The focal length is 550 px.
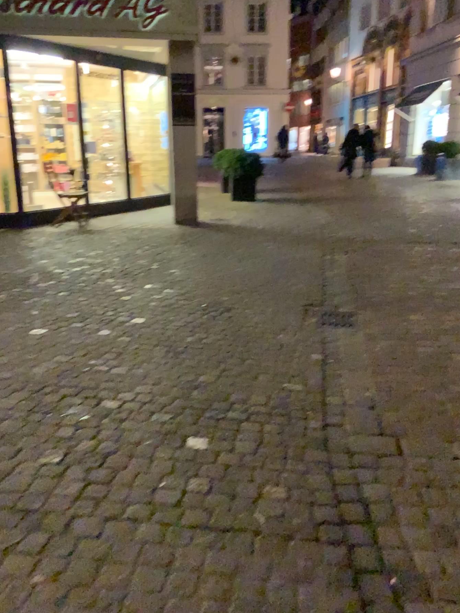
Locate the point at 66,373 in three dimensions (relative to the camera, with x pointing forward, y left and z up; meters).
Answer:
(3.08, 0.91, -0.37)

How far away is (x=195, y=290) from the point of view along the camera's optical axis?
15.5 feet

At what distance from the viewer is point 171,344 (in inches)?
140

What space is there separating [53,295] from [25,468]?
239 centimetres

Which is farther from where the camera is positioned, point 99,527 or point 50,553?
point 99,527

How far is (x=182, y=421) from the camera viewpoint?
263 centimetres

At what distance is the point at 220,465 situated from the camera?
2.31 metres

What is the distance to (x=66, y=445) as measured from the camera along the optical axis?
7.87 ft

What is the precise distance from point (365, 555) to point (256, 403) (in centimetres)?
110

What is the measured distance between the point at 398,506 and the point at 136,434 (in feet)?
3.79

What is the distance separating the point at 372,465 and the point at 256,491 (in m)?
0.53

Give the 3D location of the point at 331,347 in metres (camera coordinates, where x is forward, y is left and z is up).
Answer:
(3.60, -0.66, -0.27)

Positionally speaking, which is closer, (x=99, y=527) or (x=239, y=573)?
(x=239, y=573)

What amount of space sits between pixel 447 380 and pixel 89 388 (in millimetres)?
1968

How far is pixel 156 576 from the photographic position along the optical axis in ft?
5.66

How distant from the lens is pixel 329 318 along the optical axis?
4.13 metres

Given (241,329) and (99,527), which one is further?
(241,329)

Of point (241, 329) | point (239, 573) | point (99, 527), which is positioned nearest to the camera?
point (239, 573)

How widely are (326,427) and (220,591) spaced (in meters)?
1.11

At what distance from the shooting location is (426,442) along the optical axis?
2492mm

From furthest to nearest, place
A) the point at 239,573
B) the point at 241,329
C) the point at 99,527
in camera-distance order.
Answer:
the point at 241,329 > the point at 99,527 > the point at 239,573

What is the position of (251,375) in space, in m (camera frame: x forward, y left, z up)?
(3.16, -0.13, -0.40)

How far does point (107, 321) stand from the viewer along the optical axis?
3.92 meters
